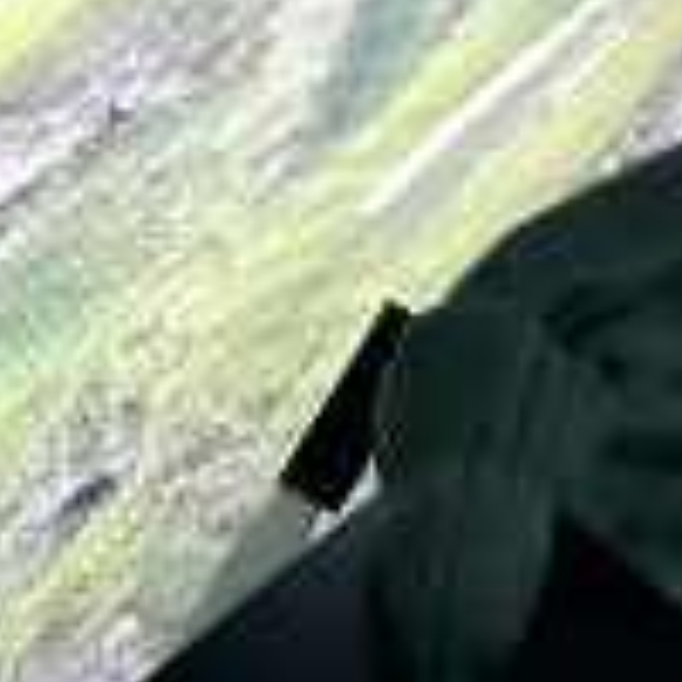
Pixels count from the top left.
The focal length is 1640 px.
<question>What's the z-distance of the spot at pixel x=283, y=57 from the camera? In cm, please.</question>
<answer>That's 30.3 centimetres.</answer>
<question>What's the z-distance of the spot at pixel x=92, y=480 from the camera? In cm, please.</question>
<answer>That's 30.7 centimetres.</answer>
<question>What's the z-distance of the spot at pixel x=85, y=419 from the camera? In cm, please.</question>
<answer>That's 30.5 centimetres.</answer>
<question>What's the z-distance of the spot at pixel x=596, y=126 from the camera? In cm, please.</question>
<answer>That's 31.5 centimetres.</answer>
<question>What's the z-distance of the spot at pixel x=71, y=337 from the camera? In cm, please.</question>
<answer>That's 30.3 centimetres.</answer>
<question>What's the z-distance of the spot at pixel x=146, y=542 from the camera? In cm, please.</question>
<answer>That's 31.0 centimetres.</answer>
